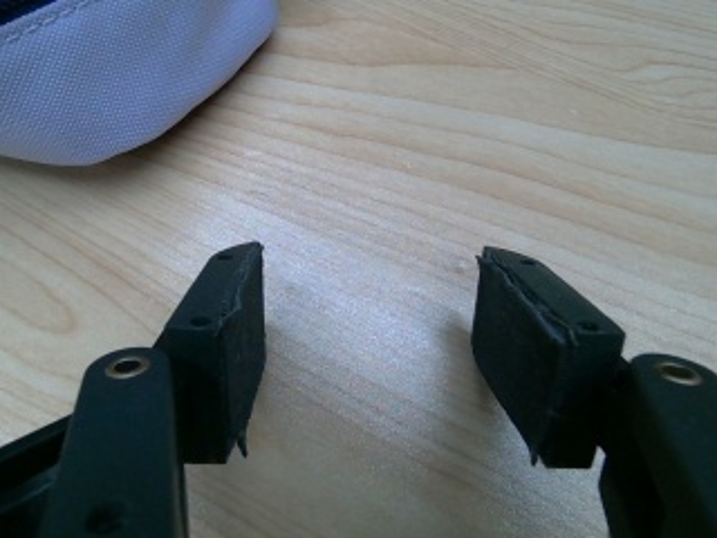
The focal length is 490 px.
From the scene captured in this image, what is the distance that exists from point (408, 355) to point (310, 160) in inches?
2.39

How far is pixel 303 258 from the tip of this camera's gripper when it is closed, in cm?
1.9

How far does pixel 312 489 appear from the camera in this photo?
0.093 meters

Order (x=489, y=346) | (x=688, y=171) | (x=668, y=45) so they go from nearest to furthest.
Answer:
(x=489, y=346) → (x=688, y=171) → (x=668, y=45)

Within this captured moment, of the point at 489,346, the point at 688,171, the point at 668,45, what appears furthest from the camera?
the point at 668,45

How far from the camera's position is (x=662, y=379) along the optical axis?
2.55 inches

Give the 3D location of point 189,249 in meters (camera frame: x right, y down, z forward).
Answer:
(-0.042, -0.005, 0.118)

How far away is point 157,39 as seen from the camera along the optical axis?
0.110 m

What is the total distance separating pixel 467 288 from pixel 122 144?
3.49 inches

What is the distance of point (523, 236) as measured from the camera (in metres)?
0.125

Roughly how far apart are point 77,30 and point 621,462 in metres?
0.121

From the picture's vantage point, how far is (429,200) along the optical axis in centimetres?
12.9

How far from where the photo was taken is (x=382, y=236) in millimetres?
123

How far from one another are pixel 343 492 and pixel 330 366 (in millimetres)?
25

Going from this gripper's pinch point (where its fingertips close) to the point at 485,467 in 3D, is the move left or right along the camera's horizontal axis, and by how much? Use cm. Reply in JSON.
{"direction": "right", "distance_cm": 2.2}

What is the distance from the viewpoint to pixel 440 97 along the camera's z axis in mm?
149

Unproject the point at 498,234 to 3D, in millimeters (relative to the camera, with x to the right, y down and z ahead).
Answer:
(35, -9, 125)

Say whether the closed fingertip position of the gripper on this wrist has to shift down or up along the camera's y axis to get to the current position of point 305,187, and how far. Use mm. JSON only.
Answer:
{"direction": "up", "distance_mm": 28}

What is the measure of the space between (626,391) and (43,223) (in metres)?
0.131

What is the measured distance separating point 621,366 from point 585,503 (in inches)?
1.60

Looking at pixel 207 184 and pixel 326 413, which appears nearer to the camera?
pixel 326 413

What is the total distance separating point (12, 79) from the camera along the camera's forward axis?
0.090 metres

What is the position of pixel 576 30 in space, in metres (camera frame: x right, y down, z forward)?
(0.074, -0.081, 0.169)

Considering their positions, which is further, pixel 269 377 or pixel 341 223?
pixel 341 223

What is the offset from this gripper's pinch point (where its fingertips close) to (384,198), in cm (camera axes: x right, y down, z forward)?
(0.4, -2.5, 1.6)

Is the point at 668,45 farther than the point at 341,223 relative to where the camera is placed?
Yes

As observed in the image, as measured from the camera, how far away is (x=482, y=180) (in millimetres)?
133
